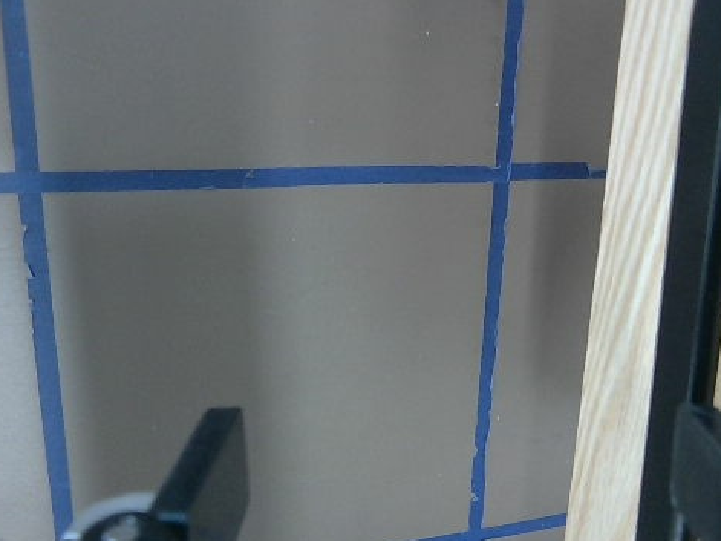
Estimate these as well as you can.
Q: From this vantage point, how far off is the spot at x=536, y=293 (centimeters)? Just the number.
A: 42.1
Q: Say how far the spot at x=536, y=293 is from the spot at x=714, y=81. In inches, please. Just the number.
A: 12.0
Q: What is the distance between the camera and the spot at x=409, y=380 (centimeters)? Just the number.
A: 41.8
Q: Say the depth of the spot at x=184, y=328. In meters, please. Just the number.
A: 0.376
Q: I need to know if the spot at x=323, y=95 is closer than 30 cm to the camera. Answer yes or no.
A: No
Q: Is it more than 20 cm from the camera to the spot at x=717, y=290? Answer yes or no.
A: No
